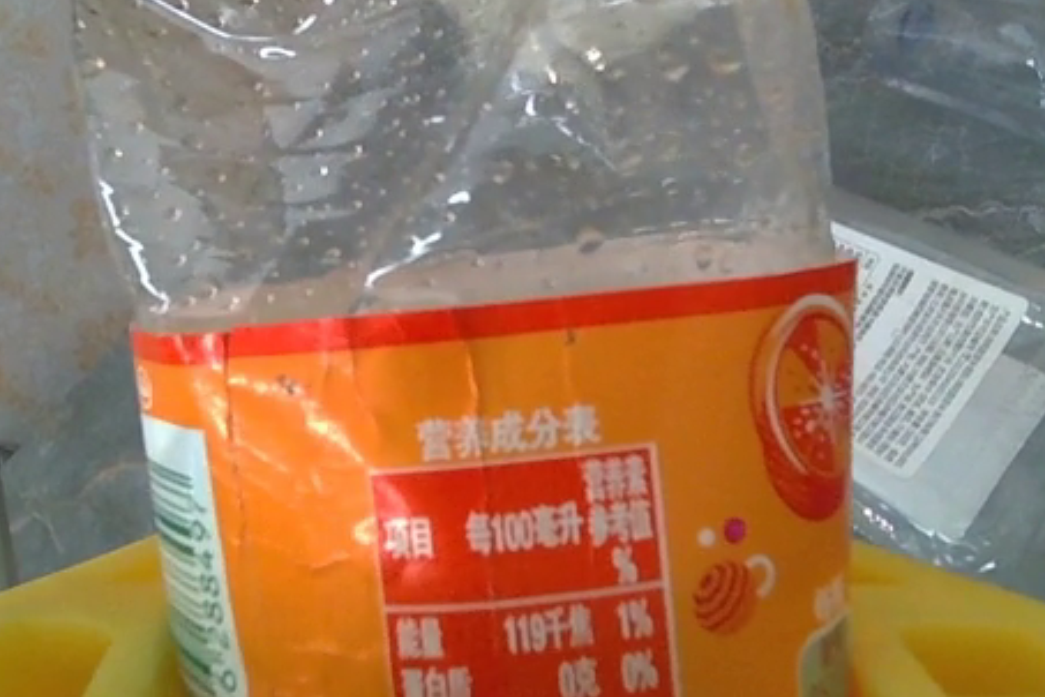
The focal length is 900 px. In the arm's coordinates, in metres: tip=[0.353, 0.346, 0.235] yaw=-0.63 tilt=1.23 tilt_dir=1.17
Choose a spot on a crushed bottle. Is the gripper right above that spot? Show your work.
Crushed bottle: pixel (504, 448)
Where the gripper would land: (515, 571)
Offset right in the picture: about 0.023 m
Offset up in the picture: about -0.009 m (as if seen from straight overhead; perspective puts the point's pixel above the landing spot)
Picture right, in the arm's axes = (cos(yaw), sin(yaw)) = (cos(-0.63), sin(-0.63)) = (0.808, -0.589)
Picture up, in the arm's axes = (-sin(yaw), cos(yaw)) = (0.589, 0.808)
Move = offset right * picture right + offset up * picture up = 0.023 * (0.808, -0.589) + (-0.009) * (0.589, 0.808) = (0.013, -0.021) m
Target = tip + move = (0.353, 0.346) + (0.013, -0.021) = (0.366, 0.325) m
Length of the move = sqrt(0.013^2 + (-0.021)^2) = 0.025 m
Lined up (within 0.02 m)? 0.025 >= 0.02, so no
